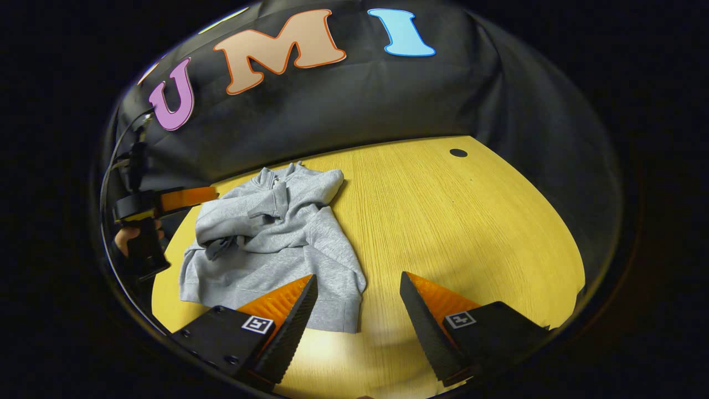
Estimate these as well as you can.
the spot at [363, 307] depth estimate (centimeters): 20.1
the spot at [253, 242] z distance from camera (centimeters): 28.4
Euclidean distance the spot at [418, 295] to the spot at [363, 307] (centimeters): 13.4
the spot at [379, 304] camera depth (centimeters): 19.9
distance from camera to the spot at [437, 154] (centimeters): 46.2
